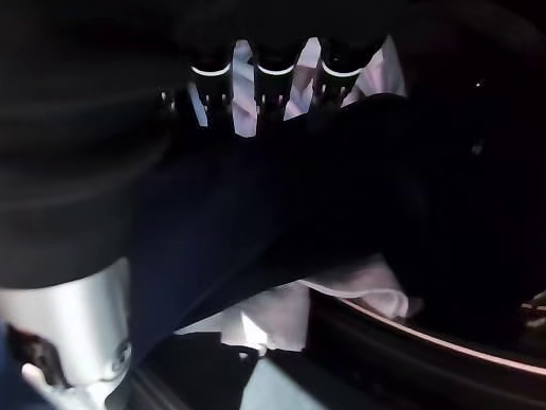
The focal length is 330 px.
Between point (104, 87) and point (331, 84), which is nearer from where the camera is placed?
point (104, 87)

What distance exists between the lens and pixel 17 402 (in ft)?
0.364

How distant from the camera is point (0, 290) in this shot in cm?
6.3

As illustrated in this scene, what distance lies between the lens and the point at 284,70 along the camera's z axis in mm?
126

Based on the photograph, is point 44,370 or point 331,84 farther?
point 331,84

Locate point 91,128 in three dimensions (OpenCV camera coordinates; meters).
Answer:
(-0.030, -0.013, 0.054)

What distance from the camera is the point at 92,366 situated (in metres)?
0.078

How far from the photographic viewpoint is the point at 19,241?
0.058m

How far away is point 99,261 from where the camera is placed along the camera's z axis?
0.068m

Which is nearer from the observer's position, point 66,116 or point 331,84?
point 66,116

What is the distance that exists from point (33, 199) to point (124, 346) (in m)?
0.047

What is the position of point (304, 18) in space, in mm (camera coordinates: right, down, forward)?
(6, -35, 68)

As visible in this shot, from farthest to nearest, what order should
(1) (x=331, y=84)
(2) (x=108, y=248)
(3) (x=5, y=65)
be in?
(1) (x=331, y=84)
(2) (x=108, y=248)
(3) (x=5, y=65)

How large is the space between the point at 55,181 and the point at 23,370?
5.4 centimetres

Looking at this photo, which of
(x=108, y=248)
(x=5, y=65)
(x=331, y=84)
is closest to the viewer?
(x=5, y=65)

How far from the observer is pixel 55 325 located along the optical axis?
0.229ft

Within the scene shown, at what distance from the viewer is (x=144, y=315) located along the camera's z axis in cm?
11.2

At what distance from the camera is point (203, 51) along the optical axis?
6.6 centimetres

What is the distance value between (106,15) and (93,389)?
0.086m

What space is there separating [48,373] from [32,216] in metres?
0.046

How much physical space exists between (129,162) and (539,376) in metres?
0.175

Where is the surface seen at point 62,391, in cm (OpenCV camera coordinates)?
(-5.4, 4.8, 7.8)

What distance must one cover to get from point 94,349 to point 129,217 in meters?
0.036
